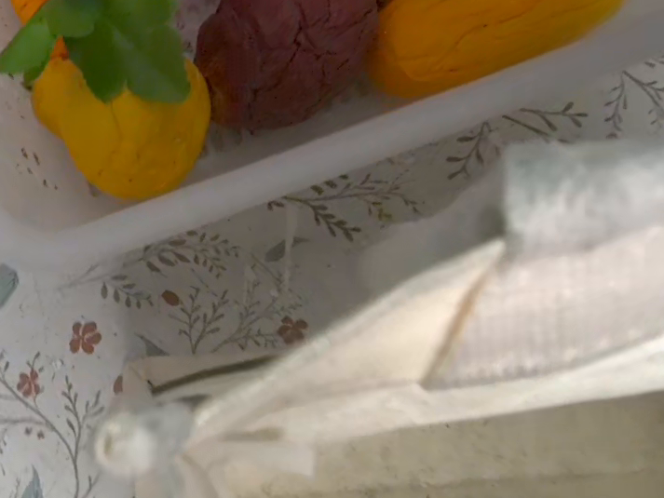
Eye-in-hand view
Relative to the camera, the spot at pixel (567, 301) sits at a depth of 10 cm.
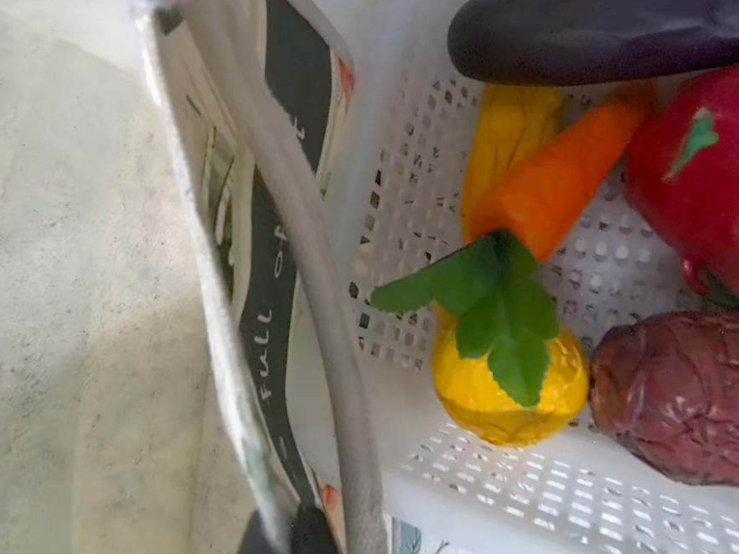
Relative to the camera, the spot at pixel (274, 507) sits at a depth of 8 cm.
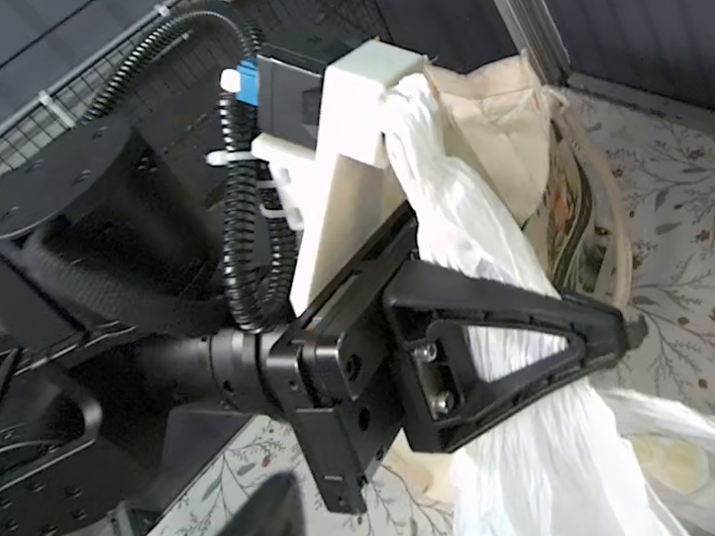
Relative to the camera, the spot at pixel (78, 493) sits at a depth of 32 cm.
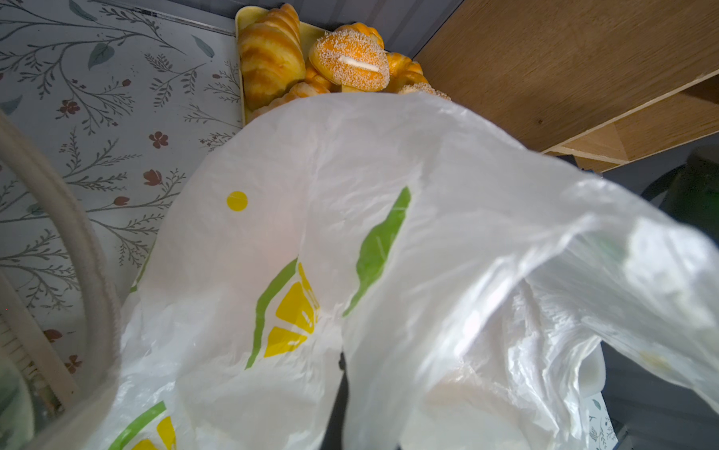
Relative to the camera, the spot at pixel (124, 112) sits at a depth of 26 cm.
